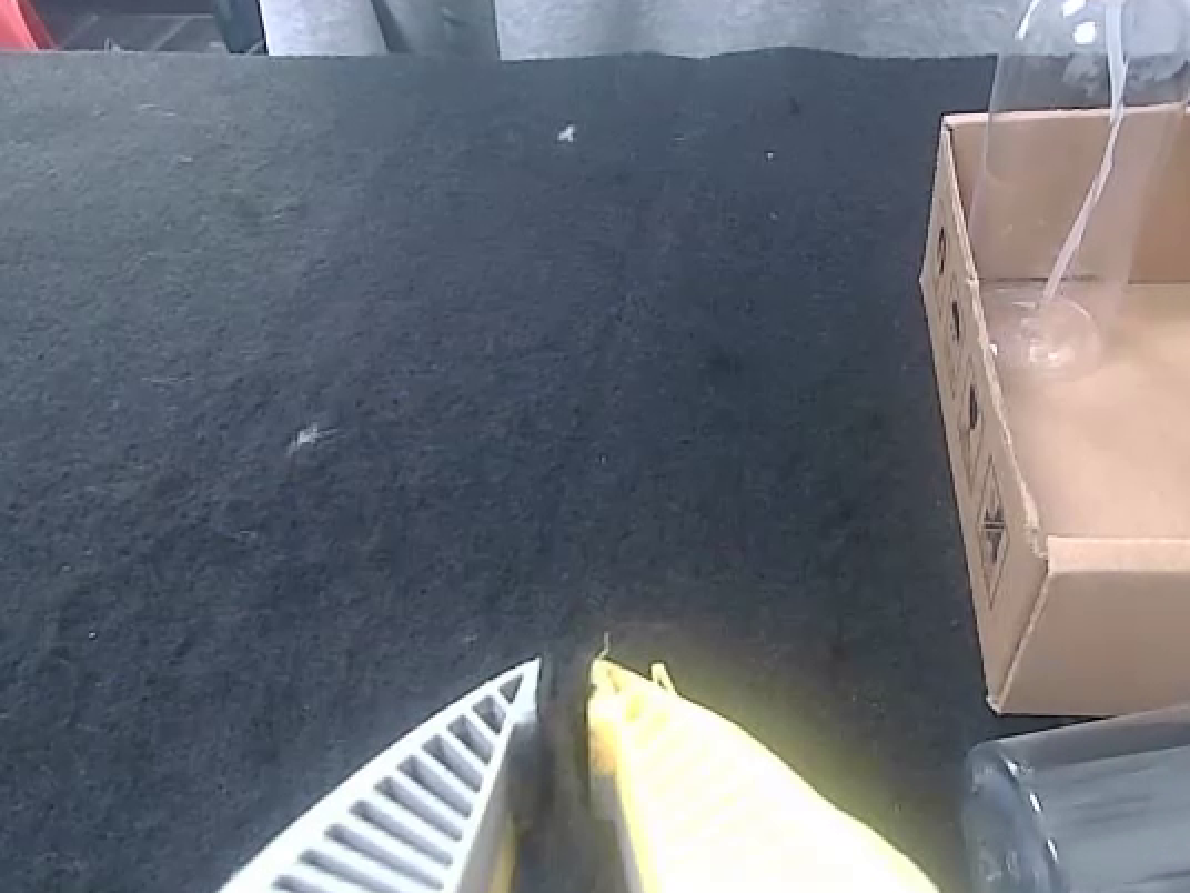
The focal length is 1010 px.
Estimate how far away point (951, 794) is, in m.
0.203
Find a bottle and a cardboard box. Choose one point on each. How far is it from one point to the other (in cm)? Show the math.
Bottle: at (1066, 181), depth ~ 25.8 cm
Cardboard box: at (1175, 505), depth ~ 24.8 cm
Gap in the image plane ~ 8.5 cm
Depth gap = 25.8 - 24.8 = 1.0 cm
Straight-line distance = sqrt(gap in the image plane**2 + depth gap**2) = sqrt(8.5**2 + 1.0**2) = 8.6 cm
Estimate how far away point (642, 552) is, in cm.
25.1
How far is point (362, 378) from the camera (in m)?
0.303
